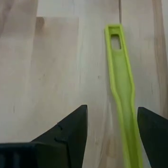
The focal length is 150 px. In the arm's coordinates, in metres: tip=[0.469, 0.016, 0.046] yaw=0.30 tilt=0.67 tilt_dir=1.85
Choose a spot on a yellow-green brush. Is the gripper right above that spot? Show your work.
Yellow-green brush: pixel (120, 80)
Going straight down, the gripper lands at: (111, 118)
Gap right in the picture ≈ 0.008 m
Gap up in the picture ≈ 0.032 m
Picture right, in the arm's axes = (cos(yaw), sin(yaw)) = (cos(0.30), sin(0.30)) = (0.955, 0.296)
Picture up, in the arm's axes = (-sin(yaw), cos(yaw)) = (-0.296, 0.955)
Move = gap right * picture right + gap up * picture up = 0.008 * (0.955, 0.296) + 0.032 * (-0.296, 0.955) = (-0.002, 0.033) m
Target = tip + move = (0.469, 0.016) + (-0.002, 0.033) = (0.467, 0.049) m
Length of the move = sqrt((-0.002)^2 + 0.033^2) = 0.033 m
Lined up (within 0.02 m)? 0.033 >= 0.02, so no
